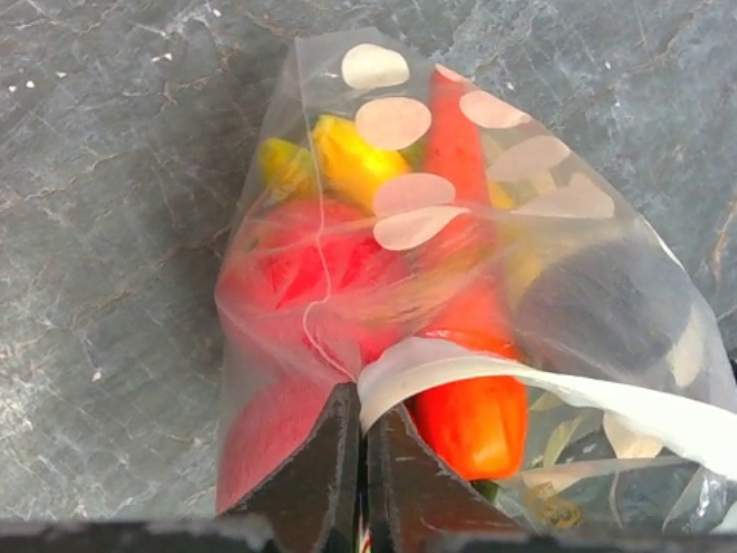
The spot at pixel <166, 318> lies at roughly 0.321 m from the camera.
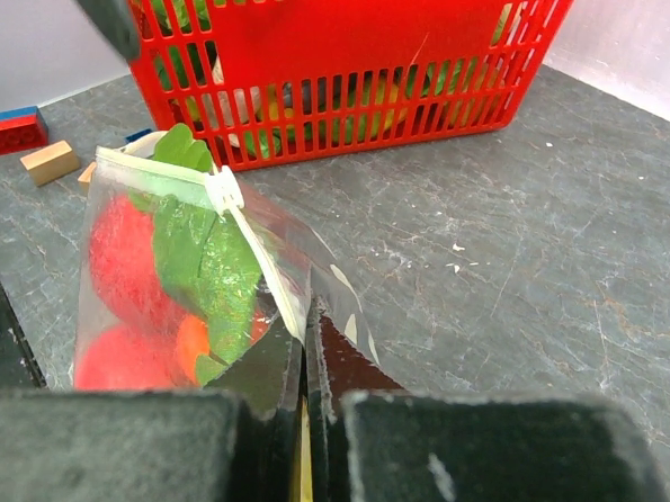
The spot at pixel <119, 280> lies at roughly 0.216 m from the camera.
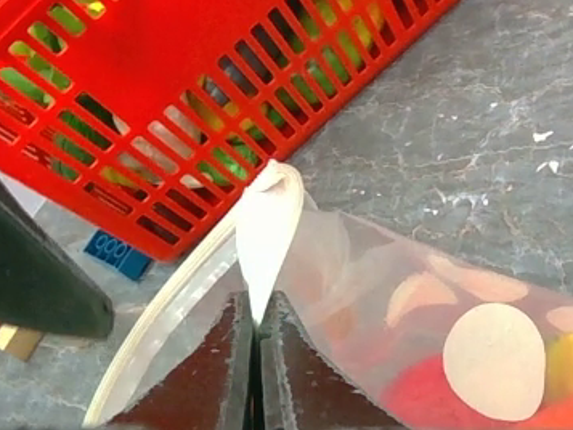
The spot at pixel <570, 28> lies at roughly 0.451 m from the camera.
